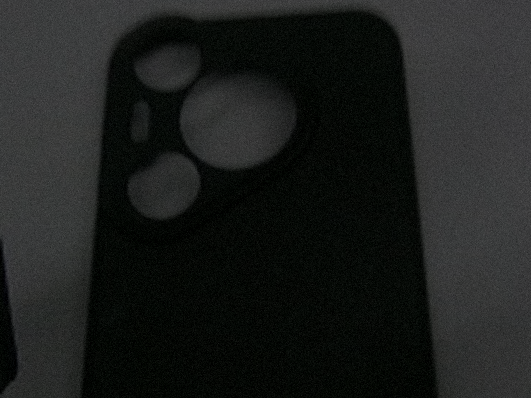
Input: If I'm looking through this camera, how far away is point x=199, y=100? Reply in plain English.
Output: In this image, the depth of point x=199, y=100 is roughly 17.4cm.
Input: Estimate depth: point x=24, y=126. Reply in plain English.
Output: From the viewpoint of this photo, point x=24, y=126 is 17.5cm away.
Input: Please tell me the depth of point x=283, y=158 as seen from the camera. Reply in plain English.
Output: In this image, the depth of point x=283, y=158 is roughly 15.3cm.
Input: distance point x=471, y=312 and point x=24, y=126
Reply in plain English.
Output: The distance of point x=471, y=312 from point x=24, y=126 is about 12.7cm.
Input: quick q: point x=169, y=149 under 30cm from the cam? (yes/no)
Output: yes
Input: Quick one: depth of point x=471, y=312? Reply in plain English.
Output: Point x=471, y=312 sits 14.5cm from the camera.
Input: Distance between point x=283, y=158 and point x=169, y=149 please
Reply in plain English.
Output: The distance of point x=283, y=158 from point x=169, y=149 is about 3.1cm.
